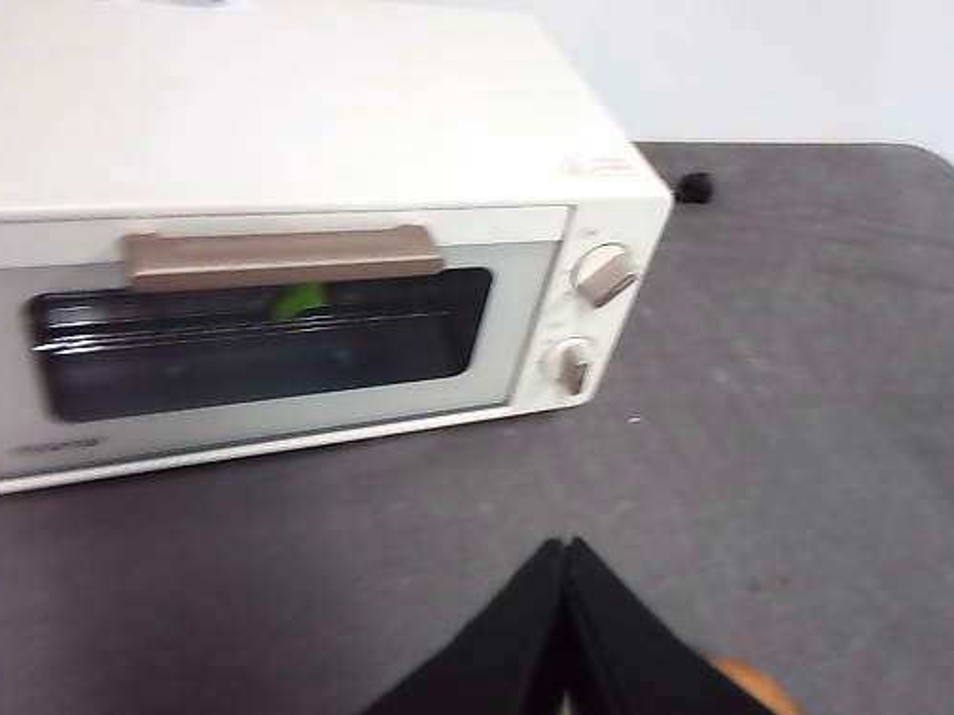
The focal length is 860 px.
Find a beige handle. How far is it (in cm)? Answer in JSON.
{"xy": [163, 261], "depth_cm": 35.5}
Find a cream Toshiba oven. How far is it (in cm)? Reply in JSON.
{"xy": [256, 222], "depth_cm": 37.8}
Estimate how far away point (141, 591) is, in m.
0.458
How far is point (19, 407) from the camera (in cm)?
41.1
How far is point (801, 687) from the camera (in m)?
0.525
